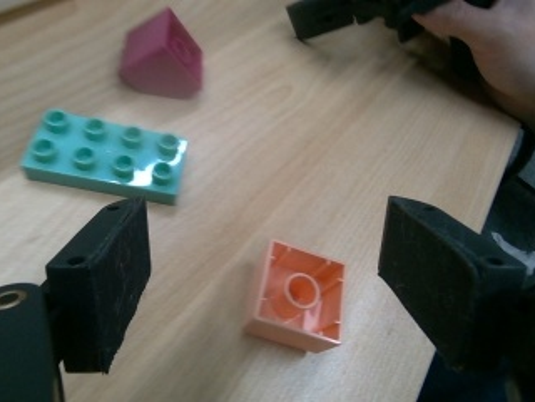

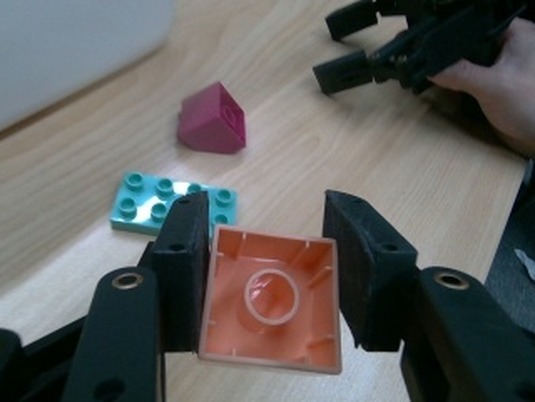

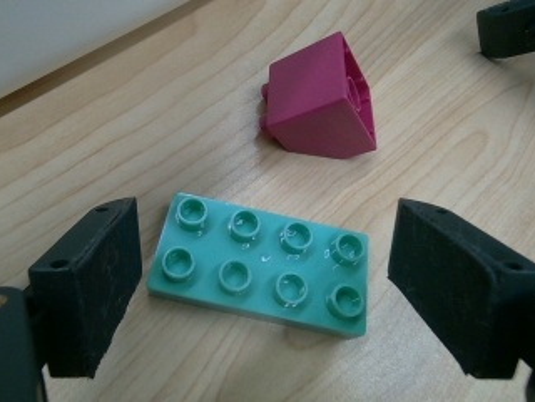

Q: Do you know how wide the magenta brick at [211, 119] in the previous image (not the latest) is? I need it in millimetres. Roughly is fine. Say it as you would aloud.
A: Forty-four millimetres.
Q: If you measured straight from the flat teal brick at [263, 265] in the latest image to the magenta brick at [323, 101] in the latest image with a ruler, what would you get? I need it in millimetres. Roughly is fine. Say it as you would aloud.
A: Fifty-five millimetres.
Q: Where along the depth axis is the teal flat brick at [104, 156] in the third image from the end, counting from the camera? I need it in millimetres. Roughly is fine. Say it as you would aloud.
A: One hundred fifty-four millimetres.
